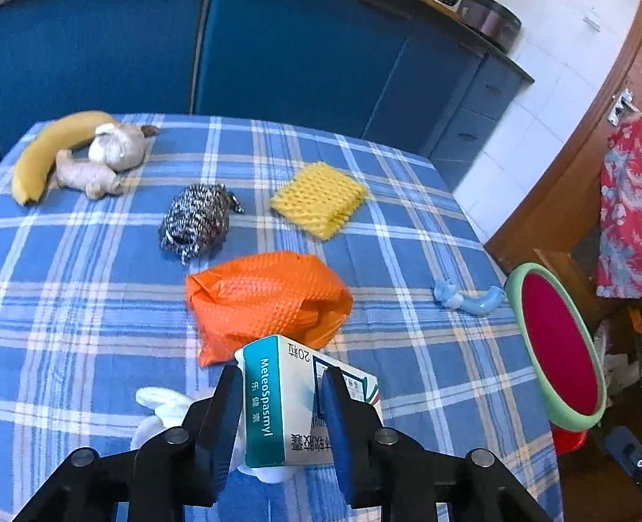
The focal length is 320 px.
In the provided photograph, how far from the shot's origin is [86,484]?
0.144 feet

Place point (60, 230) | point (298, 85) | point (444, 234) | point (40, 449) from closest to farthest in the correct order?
point (40, 449) < point (60, 230) < point (444, 234) < point (298, 85)

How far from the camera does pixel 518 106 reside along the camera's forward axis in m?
1.061

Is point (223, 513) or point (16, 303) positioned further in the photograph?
point (16, 303)

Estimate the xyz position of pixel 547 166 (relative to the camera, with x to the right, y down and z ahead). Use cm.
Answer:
(95.0, -41.1, 104.7)

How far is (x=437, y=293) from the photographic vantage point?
255 mm

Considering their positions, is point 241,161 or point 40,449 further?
point 241,161

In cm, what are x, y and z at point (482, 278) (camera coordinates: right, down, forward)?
(16.8, 1.4, 30.2)

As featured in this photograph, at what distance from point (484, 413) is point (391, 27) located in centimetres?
74.6

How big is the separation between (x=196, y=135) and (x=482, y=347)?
1.119 feet

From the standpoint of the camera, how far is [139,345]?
0.515ft

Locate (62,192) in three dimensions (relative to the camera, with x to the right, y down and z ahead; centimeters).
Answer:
(-22.0, -6.7, 20.6)

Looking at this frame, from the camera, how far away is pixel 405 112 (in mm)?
847

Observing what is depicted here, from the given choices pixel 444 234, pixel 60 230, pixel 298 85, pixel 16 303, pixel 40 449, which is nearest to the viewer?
pixel 40 449

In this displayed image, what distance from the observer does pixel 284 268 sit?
6.97 inches

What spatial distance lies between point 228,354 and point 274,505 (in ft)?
0.277

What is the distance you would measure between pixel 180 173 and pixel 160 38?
0.334m

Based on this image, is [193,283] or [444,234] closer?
[193,283]

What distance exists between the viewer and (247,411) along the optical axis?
10.5 centimetres

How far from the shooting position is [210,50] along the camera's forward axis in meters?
0.444

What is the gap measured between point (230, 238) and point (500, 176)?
4.583 ft

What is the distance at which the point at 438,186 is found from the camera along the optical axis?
400mm

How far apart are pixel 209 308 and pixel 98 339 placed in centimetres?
7.6
